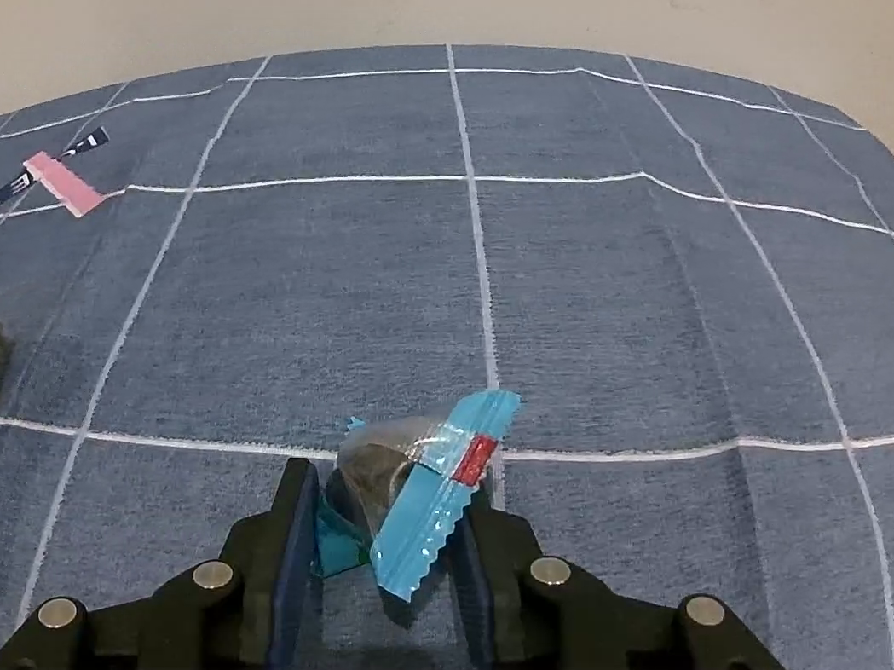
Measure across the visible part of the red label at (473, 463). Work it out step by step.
Actual span ≈ 1.0 cm
Edges: (463, 484), (487, 435)
Span in pixels = sqrt((487 - 463)^2 + (484 - 435)^2) = 55 px
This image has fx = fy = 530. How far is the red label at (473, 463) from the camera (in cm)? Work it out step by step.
Distance from the camera = focal length * actual span / span in pixels = 530 * 1.0 / 55 = 9.6 cm
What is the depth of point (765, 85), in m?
0.287
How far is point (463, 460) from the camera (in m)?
0.095
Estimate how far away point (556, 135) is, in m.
0.233
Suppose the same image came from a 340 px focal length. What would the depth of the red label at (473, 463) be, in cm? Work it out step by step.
Distance from the camera = focal length * actual span / span in pixels = 340 * 1.0 / 55 = 6.2 cm
